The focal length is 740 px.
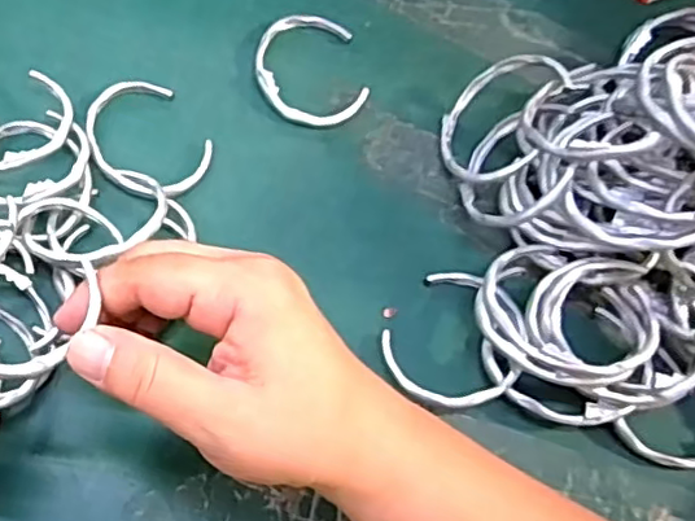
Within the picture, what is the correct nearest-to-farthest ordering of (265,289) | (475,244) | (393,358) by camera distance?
1. (265,289)
2. (393,358)
3. (475,244)

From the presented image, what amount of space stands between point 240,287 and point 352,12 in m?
0.236

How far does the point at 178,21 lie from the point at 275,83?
6.8 cm

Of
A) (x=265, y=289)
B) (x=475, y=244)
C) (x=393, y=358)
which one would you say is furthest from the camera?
(x=475, y=244)

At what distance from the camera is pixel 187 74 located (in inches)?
14.88

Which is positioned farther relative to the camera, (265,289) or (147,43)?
(147,43)

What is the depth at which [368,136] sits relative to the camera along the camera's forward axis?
38.7 centimetres

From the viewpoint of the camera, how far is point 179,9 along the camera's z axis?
0.395 metres

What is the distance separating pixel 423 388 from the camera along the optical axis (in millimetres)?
331

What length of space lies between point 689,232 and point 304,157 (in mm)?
162

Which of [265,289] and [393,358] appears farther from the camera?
[393,358]

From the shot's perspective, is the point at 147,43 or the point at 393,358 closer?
the point at 393,358

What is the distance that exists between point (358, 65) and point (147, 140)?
0.121m

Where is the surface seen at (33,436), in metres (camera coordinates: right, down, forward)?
(-0.133, 0.075, 0.290)

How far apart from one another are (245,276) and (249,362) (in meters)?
0.027

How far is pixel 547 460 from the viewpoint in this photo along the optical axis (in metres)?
0.344

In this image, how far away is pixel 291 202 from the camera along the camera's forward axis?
36.1 cm

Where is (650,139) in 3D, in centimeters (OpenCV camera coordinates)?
(11.3, -4.8, 33.3)

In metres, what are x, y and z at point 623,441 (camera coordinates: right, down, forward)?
(0.109, 0.077, 0.349)

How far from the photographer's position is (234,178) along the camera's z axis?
14.12 inches

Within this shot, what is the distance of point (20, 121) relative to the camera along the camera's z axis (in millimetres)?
337

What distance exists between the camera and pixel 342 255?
358 mm

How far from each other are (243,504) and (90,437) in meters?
0.070
